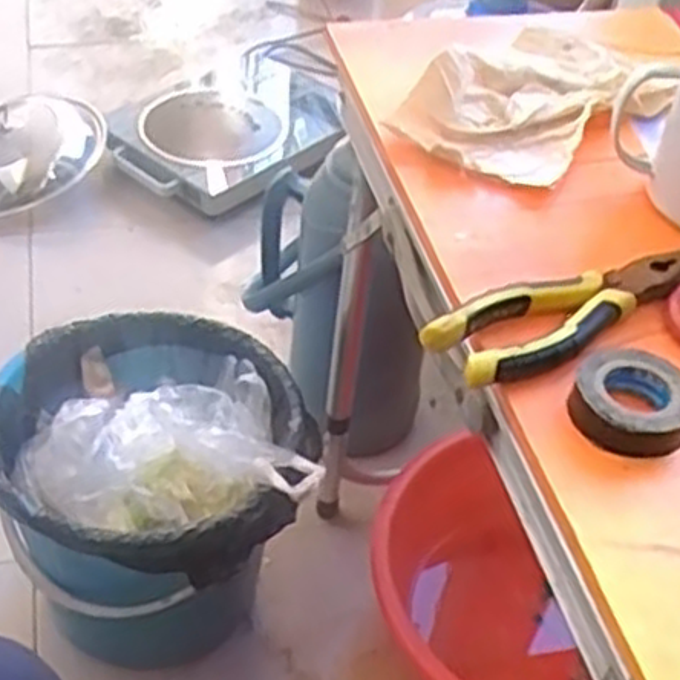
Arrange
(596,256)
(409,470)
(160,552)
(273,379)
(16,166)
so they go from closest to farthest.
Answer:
(596,256) → (160,552) → (273,379) → (409,470) → (16,166)

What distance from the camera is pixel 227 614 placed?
38.86 inches

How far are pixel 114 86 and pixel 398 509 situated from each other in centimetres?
102.0

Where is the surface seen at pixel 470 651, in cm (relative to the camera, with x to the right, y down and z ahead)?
(13.8, 33.2, 105.3)

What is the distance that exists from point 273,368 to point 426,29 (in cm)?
31.2

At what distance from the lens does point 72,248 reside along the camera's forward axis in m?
1.427

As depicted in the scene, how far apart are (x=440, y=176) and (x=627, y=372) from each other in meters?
0.186

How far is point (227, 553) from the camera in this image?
779mm

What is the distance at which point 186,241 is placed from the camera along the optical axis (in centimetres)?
143.4

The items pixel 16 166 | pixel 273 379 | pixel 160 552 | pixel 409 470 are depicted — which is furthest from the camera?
pixel 16 166

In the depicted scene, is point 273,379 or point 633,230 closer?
point 633,230

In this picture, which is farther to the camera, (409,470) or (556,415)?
(409,470)

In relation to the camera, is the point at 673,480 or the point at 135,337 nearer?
the point at 673,480

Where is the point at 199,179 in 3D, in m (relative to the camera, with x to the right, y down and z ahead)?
(-0.206, -0.231, 1.456)

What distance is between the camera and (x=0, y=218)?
1.415m

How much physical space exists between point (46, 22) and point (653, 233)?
151.8cm

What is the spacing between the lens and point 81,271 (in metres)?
1.401

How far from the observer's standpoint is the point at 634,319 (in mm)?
524

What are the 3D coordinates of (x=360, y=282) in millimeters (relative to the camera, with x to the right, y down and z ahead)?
(16, -49, 882)

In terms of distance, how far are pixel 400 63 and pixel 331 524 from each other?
51.3 centimetres

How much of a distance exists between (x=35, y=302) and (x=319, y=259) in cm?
58.7

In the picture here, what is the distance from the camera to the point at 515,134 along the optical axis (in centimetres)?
64.0

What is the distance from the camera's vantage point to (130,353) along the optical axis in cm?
95.0
